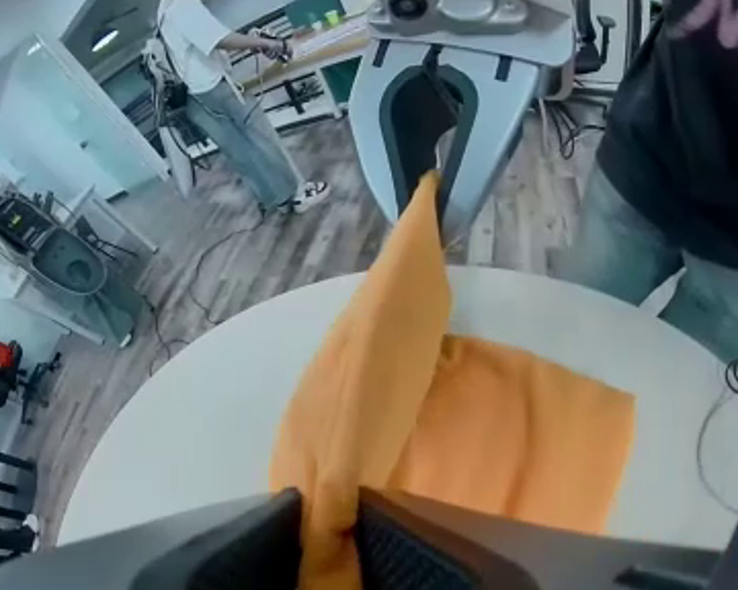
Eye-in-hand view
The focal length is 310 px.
- How far off is pixel (218, 191) from whoever took this picture? Tell me briefly.
- Around 8.0 ft.
- What's the depth of pixel (138, 312) in this frame? Tell me briefly.
- Close to 6.0 ft.
- If I'm looking through this camera, how far away is pixel (546, 377)? Tell me briefly.
- Close to 0.8 ft.
- Between pixel (572, 285) and pixel (374, 121), how far is it? Tell me briefly.
- The distance is about 0.8 ft.
